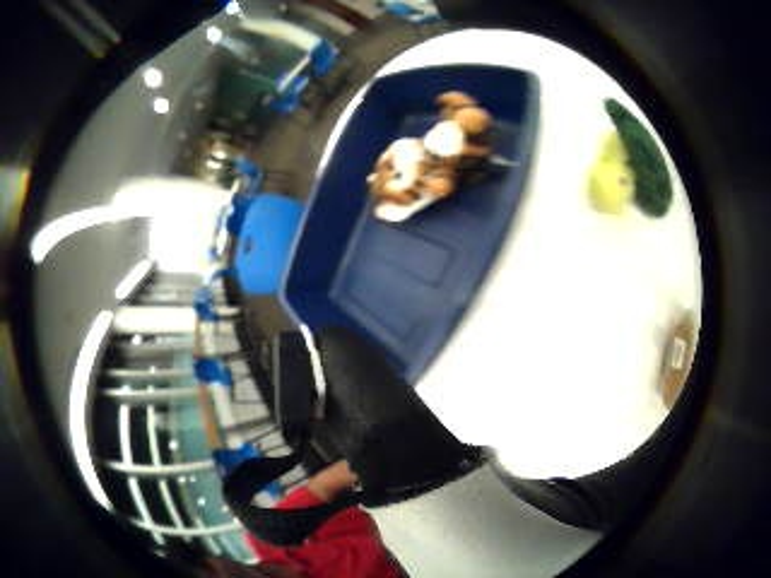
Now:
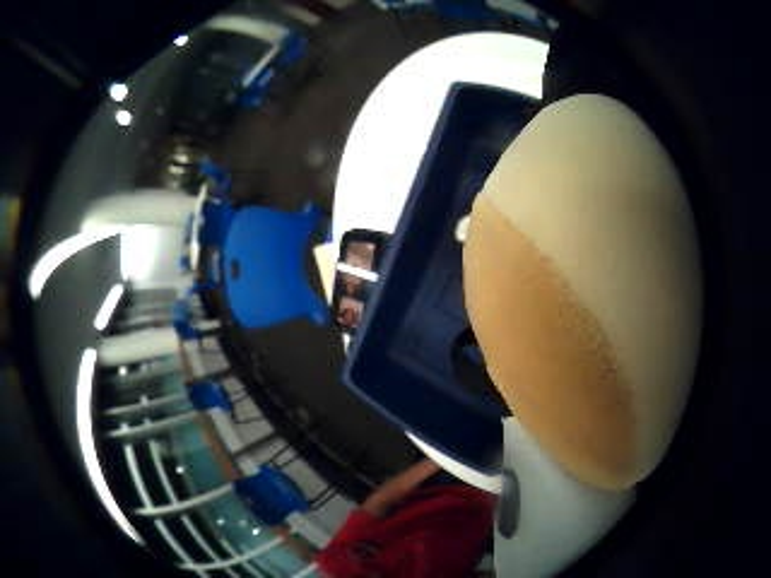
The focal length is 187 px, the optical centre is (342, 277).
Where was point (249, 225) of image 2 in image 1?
[264, 208]
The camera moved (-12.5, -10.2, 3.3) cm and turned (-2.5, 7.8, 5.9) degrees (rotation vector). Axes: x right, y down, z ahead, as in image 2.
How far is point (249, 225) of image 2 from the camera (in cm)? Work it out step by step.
In image 1: (264, 208)
Lens distortion: too large to triangulate
Estimated depth ~ 71.6 cm
